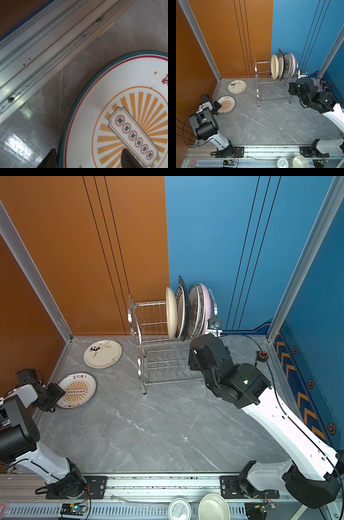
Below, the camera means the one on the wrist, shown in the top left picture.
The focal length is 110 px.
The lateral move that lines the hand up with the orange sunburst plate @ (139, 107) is 6 cm right.
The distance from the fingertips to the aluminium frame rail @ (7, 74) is 10 cm.
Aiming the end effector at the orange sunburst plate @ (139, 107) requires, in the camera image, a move up.
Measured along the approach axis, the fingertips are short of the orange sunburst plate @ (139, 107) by 5 cm.
